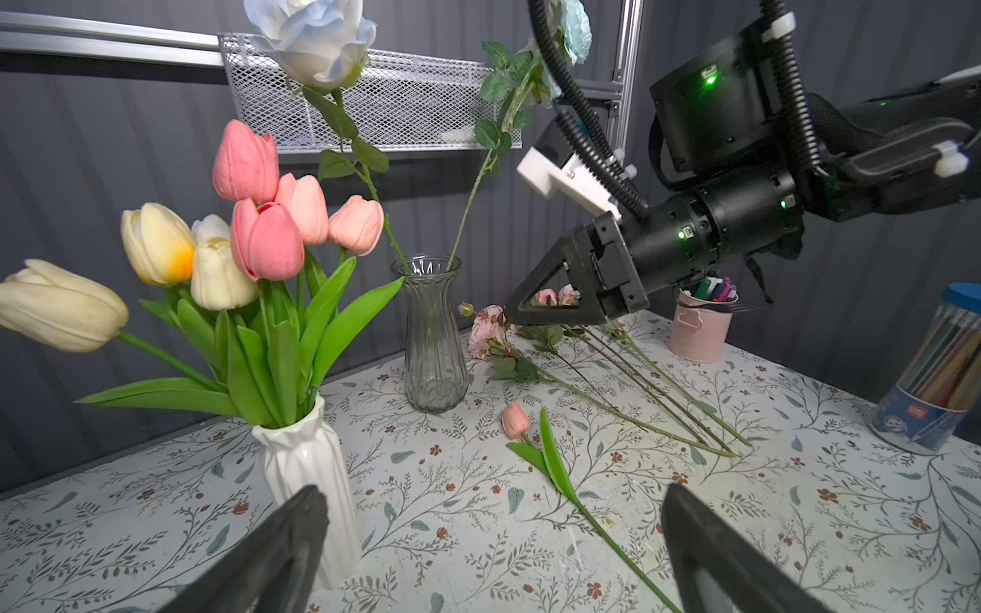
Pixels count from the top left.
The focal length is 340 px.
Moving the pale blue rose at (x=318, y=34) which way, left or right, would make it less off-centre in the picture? right
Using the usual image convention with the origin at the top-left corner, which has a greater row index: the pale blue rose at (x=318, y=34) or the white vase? the white vase
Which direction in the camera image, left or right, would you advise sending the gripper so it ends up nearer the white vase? left
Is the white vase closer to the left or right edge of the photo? left
